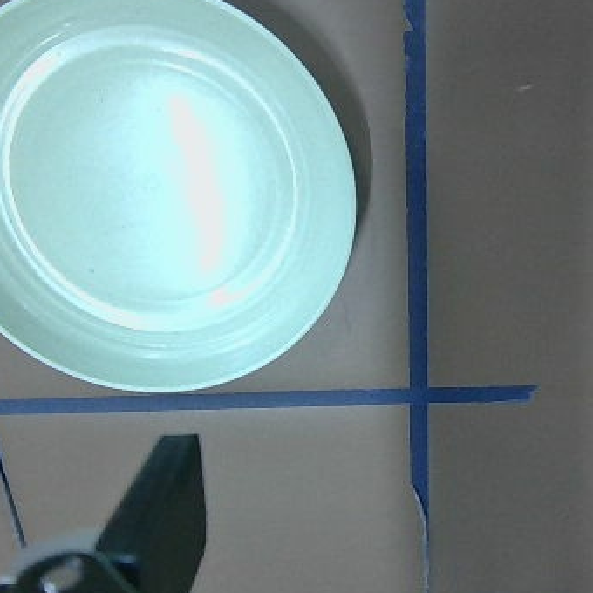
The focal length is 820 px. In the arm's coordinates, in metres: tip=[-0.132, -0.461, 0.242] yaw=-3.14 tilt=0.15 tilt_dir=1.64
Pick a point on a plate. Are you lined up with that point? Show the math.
Plate: at (138, 184)
Spot straight below the gripper: (415, 154)
Offset right in the picture: about -0.131 m
Offset up in the picture: about -0.010 m
Picture right, in the arm's axes = (cos(yaw), sin(yaw)) = (cos(-3.14), sin(-3.14)) = (-1.000, -0.002)
Picture up, in the arm's axes = (-sin(yaw), cos(yaw)) = (0.002, -1.000)
Move = offset right * picture right + offset up * picture up = -0.131 * (-1.000, -0.002) + (-0.010) * (0.002, -1.000) = (0.131, 0.010) m
Target = tip + move = (-0.132, -0.461) + (0.131, 0.010) = (-0.001, -0.451) m
Length of the move = sqrt(0.131^2 + 0.010^2) = 0.131 m
Lined up (within 0.02 m)? 0.131 >= 0.02, so no
